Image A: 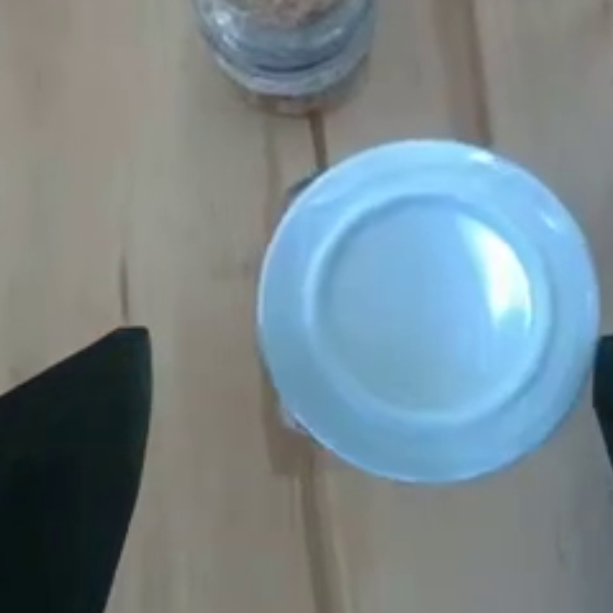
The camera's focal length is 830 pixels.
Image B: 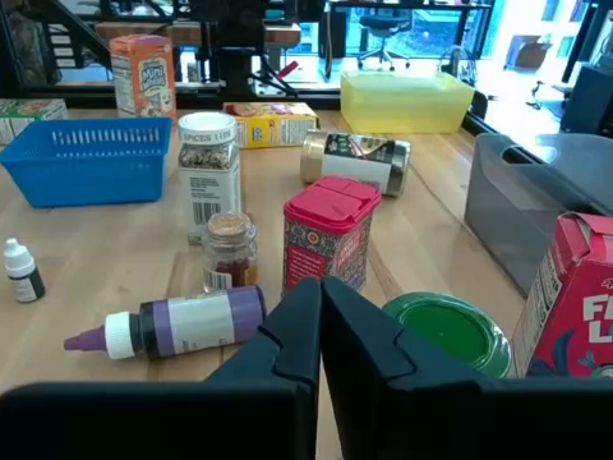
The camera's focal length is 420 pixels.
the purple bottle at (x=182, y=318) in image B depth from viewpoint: 249 mm
